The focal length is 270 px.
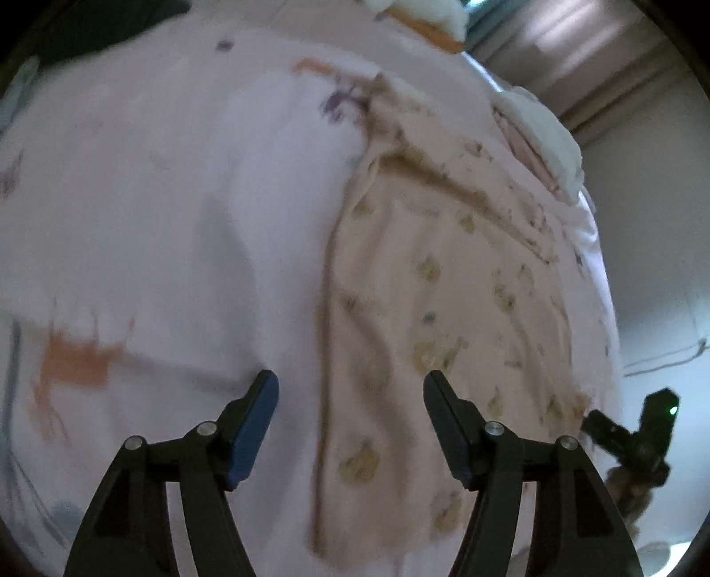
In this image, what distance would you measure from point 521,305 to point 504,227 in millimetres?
105

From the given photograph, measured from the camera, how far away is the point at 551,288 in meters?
0.298

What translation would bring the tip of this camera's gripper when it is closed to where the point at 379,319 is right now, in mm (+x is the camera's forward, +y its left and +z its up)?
(18, -14, 26)

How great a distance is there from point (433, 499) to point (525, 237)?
1.080 feet

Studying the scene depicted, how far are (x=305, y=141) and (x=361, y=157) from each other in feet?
0.157

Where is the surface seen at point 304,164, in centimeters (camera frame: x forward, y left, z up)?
(16.8, 3.4, 9.4)

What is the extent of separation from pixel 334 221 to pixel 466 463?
143 millimetres

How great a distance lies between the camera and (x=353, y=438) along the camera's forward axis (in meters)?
0.119

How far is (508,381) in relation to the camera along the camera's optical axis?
18.5 cm

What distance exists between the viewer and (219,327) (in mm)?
111

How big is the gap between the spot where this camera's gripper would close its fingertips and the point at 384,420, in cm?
2.8

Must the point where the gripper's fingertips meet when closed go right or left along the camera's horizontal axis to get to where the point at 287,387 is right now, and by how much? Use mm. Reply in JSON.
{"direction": "left", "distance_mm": 30}

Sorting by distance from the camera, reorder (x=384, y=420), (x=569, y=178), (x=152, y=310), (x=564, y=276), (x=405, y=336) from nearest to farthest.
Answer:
1. (x=152, y=310)
2. (x=384, y=420)
3. (x=405, y=336)
4. (x=564, y=276)
5. (x=569, y=178)

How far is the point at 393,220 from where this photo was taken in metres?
0.183

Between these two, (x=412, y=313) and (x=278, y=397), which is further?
(x=412, y=313)

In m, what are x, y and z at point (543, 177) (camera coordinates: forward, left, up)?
(0.456, -0.421, 0.279)

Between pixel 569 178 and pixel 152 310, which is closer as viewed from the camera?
pixel 152 310

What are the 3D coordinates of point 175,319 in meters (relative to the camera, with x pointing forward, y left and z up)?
(0.101, 0.078, -0.007)

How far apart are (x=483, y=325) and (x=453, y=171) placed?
0.179m

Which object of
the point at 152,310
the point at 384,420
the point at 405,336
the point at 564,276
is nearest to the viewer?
the point at 152,310

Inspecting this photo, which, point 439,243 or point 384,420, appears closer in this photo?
point 384,420

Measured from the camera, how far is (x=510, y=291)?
0.757 ft

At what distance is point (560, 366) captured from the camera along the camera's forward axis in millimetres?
239

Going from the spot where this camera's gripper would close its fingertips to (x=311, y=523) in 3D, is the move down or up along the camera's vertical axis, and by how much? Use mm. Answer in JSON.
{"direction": "down", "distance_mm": 67}

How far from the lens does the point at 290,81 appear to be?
7.87 inches

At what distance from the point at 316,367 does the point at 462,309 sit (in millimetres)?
113

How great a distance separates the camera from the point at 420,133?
266 millimetres
